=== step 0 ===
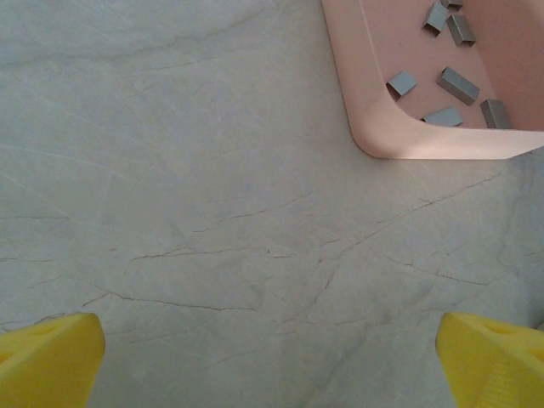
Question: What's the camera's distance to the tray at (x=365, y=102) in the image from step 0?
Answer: Somewhere near 6.4 inches.

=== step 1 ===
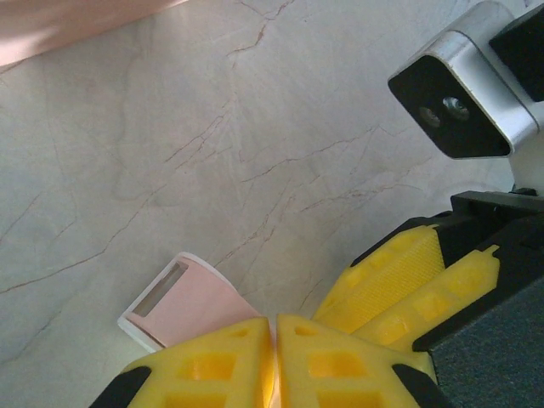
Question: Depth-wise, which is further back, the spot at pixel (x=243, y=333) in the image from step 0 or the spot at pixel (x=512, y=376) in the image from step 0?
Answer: It's the spot at pixel (x=243, y=333) in the image from step 0.

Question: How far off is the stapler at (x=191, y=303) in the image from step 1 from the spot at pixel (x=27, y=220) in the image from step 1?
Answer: ~2.0 inches

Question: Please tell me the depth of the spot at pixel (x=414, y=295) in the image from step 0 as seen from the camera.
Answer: Approximately 6.4 inches.

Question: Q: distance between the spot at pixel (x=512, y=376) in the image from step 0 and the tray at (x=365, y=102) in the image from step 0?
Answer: That's roughly 5.1 inches.

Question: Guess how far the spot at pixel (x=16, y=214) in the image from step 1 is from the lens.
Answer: I'd estimate 3.5 inches.

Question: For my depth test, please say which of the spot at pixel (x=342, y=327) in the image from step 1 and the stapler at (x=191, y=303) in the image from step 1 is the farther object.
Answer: It's the spot at pixel (x=342, y=327) in the image from step 1.

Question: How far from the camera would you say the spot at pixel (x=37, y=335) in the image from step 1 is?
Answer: I'd estimate 3.5 inches.

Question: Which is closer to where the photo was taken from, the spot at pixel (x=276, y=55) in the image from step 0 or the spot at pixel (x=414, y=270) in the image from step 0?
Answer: I'd say the spot at pixel (x=414, y=270) in the image from step 0.

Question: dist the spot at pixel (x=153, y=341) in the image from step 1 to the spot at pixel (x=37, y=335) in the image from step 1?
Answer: Best guess: 1.4 inches.

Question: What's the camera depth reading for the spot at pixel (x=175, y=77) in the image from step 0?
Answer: Its depth is about 6.8 inches.

